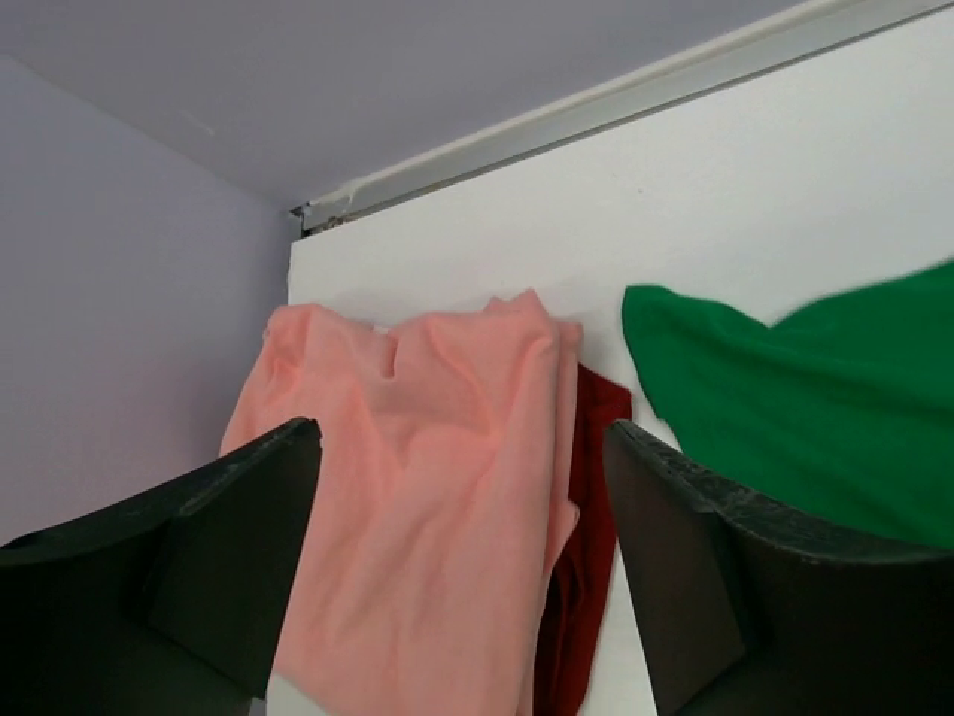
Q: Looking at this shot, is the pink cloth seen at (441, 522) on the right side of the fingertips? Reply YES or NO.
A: NO
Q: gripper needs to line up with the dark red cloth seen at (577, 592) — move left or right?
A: right
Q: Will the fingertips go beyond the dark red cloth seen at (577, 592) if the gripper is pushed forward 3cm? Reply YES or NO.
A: YES
